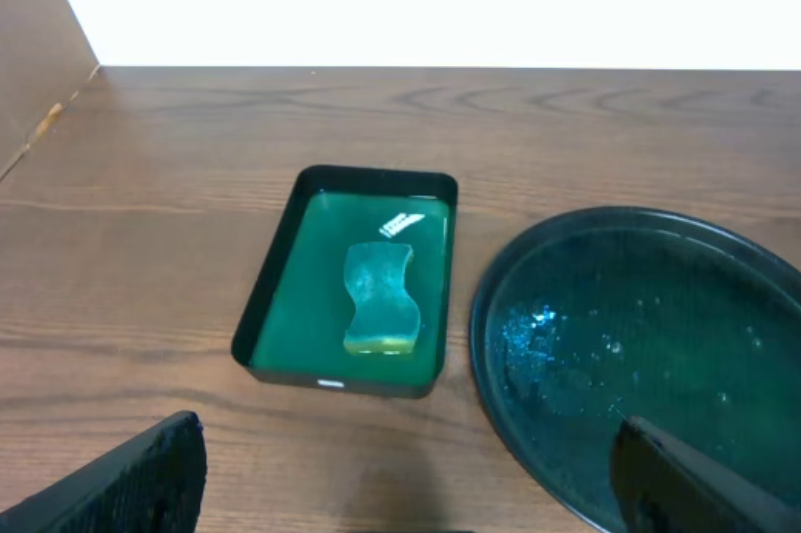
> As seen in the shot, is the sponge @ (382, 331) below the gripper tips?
No.
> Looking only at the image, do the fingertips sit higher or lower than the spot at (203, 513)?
The fingertips are higher in the image.
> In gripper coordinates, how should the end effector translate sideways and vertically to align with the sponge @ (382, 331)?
The alignment correction needed for the sponge @ (382, 331) in the gripper frame is 2.4 cm left and 18.5 cm down.
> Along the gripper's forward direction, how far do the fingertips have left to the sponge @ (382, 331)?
Only counting the approach direction, the sponge @ (382, 331) is forward of the fingertip plane by 31.0 cm.
